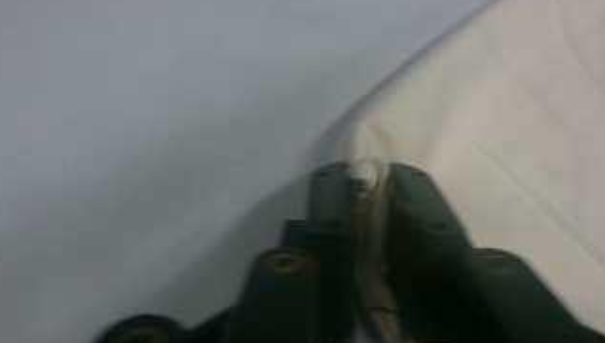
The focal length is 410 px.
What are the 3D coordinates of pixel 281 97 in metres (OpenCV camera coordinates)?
(-0.006, -0.023, 0.130)

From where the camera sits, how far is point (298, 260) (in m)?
0.07

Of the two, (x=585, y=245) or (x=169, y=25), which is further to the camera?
(x=169, y=25)

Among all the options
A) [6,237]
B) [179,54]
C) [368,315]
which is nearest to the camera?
[368,315]

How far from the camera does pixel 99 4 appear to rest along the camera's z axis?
0.14 metres

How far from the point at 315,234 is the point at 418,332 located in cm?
2.7

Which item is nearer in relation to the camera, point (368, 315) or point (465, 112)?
point (368, 315)

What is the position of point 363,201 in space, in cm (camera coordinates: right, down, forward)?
(1.5, 0.7, 9.7)

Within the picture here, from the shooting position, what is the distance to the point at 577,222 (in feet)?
0.37

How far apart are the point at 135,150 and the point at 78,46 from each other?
0.04m

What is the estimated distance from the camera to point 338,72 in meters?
0.14

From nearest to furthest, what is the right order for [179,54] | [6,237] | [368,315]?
[368,315] → [6,237] → [179,54]

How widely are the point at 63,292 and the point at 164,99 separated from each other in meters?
0.06

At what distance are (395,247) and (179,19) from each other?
0.11 m

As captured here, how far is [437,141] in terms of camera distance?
110mm

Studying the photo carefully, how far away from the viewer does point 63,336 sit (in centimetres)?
9.9

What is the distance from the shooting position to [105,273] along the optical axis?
105mm

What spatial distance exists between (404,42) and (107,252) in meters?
0.11

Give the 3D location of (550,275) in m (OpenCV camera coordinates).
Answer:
(0.059, 0.025, 0.093)

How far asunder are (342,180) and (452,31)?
0.08 metres

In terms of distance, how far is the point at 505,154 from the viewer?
110 millimetres

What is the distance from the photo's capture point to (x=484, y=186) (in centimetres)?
10.3

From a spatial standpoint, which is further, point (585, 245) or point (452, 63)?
point (452, 63)
